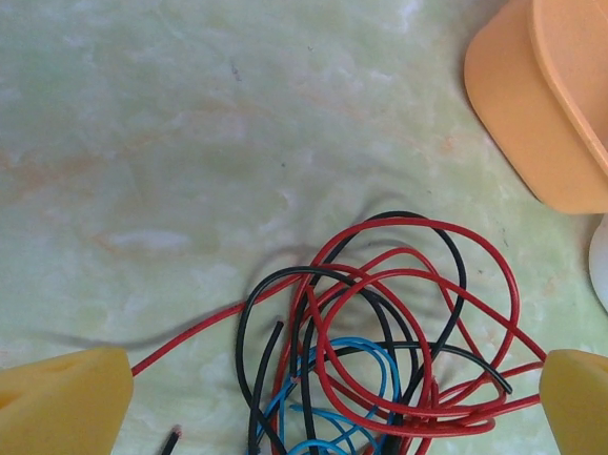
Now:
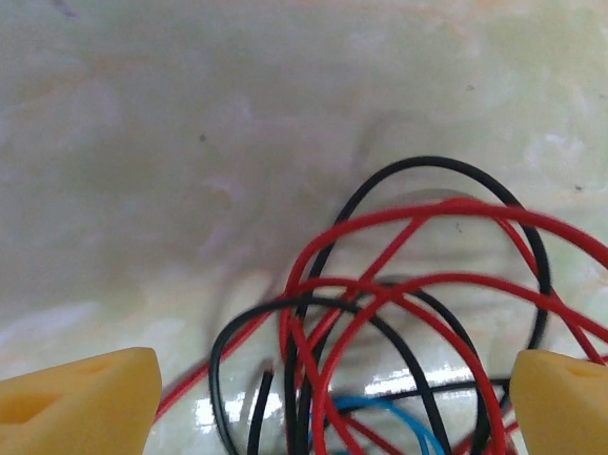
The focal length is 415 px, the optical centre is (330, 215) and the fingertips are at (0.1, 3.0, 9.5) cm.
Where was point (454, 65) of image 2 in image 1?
[423, 176]
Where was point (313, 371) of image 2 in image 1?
[318, 318]
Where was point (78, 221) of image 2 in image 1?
[200, 184]
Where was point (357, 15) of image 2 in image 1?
[378, 132]
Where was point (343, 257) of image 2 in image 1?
[342, 260]
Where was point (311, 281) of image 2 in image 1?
[325, 264]
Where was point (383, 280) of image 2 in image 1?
[368, 274]
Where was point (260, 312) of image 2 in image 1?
[291, 274]
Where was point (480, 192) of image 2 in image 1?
[425, 252]
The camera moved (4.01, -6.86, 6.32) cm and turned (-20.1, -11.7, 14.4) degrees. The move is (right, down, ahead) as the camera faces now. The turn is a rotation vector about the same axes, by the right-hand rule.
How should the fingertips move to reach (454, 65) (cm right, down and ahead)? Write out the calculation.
Same point in image 1: (423, 176)
Lens distortion: small
Corrected for the turn = (423, 176) rotated by (20.1, 11.7, -14.4) degrees = (499, -30)
Shift in y = -30 − 65 = -95 px
Pixels from centre = -30 − 215 = -245 px
Depth = (focal length × move down − pixels from centre × move ahead) ÷ shift = (415 × (-6.86) − (-245) × 6.32) ÷ (-95) = (-2846.9 − (-1548.4)) ÷ (-95) = -1298.5 ÷ (-95) = 13.7 cm
Right of the camera = (x − centre x) × depth ÷ focal length = (454 − 330) × 13.7 ÷ 415 = 4.1 cm
Down from the camera = (y − centre y) × depth ÷ focal length = (65 − 215) × 13.7 ÷ 415 = -5.0 cm
From the fingertips = (right, down, depth) − fingertips = (4.1, -5.0, 13.7) − (0.1, 3.0, 9.5) = (4.0, -8.0, 4.2) cm
Between the fingers? no
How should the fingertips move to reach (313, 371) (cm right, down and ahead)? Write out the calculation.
Same point in image 1: (318, 318)
Lens distortion: small
Corrected for the turn = (318, 318) rotated by (20.1, 11.7, -14.4) degrees = (410, 161)
Shift in y = 161 − 371 = -210 px
Pixels from centre = 161 − 215 = -54 px
Depth = (focal length × move down − pixels from centre × move ahead) ÷ shift = (415 × (-6.86) − (-54) × 6.32) ÷ (-210) = (-2846.9 − (-341.28)) ÷ (-210) = -2505.62 ÷ (-210) = 11.9 cm
Right of the camera = (x − centre x) × depth ÷ focal length = (313 − 330) × 11.9 ÷ 415 = -0.5 cm
Down from the camera = (y − centre y) × depth ÷ focal length = (371 − 215) × 11.9 ÷ 415 = 4.5 cm
From the fingertips = (right, down, depth) − fingertips = (-0.5, 4.5, 11.9) − (0.1, 3.0, 9.5) = (-0.6, 1.5, 2.4) cm
Between the fingers? no
